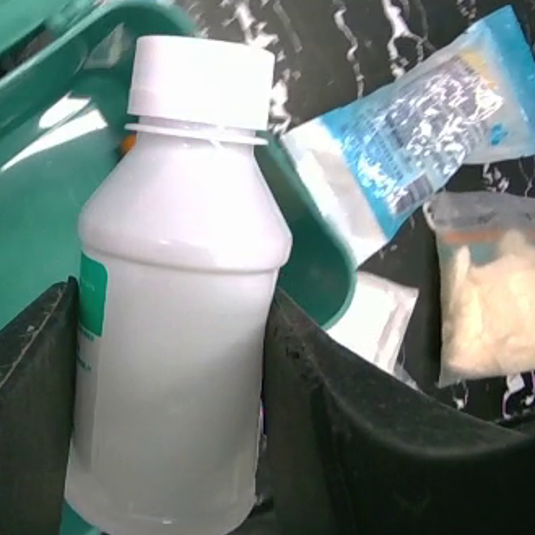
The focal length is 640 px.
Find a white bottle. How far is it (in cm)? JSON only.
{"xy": [182, 230], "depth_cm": 11.4}
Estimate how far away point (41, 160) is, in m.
0.350
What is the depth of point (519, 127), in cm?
39.4
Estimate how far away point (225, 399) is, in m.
0.122
